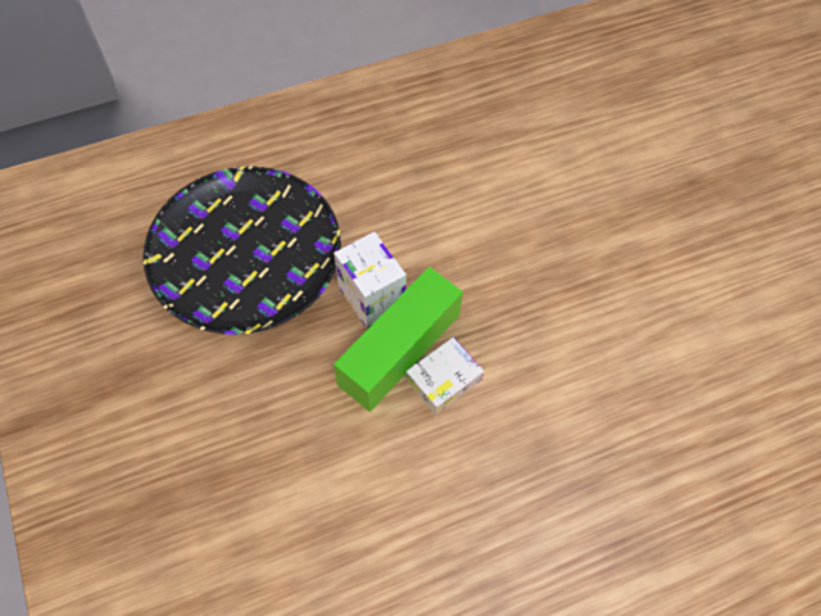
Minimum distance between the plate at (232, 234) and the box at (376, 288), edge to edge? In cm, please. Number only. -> 0.7
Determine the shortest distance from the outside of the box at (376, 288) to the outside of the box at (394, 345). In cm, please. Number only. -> 0.5
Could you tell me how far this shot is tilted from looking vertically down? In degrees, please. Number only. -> 27
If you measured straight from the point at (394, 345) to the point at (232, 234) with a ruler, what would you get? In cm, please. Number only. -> 28.6
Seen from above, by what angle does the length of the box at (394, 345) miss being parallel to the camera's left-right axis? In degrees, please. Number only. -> 50
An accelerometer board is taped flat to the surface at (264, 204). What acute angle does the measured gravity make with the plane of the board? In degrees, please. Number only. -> 90
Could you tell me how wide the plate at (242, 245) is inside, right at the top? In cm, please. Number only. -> 24.0
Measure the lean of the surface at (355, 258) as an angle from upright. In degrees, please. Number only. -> 90
